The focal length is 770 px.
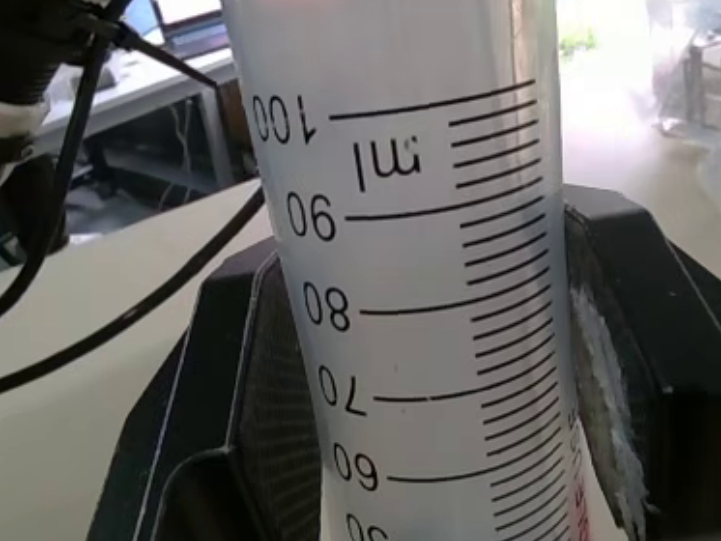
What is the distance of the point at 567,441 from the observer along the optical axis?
0.088 m

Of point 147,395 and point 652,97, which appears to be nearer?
point 147,395

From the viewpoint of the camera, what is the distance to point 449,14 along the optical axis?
0.218 ft

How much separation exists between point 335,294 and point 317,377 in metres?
0.011

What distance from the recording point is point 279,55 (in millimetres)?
70

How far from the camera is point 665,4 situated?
523mm

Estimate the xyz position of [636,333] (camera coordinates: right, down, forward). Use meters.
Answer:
(0.023, 0.005, 0.065)

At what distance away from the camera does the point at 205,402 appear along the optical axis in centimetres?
6.7

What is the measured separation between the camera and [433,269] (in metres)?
0.073

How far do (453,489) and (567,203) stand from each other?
3.3 cm

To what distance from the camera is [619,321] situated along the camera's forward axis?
6.8 cm

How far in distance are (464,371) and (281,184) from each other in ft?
0.086

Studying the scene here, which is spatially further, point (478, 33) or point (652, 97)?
point (652, 97)

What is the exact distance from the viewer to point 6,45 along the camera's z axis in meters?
0.216

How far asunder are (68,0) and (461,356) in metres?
0.191

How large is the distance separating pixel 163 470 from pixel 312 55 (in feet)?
0.124

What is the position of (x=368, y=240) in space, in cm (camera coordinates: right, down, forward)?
(0.1, -0.3, 7.3)

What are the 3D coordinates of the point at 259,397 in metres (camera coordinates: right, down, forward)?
(-0.009, 0.011, 0.070)

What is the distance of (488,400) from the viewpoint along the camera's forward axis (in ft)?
0.261
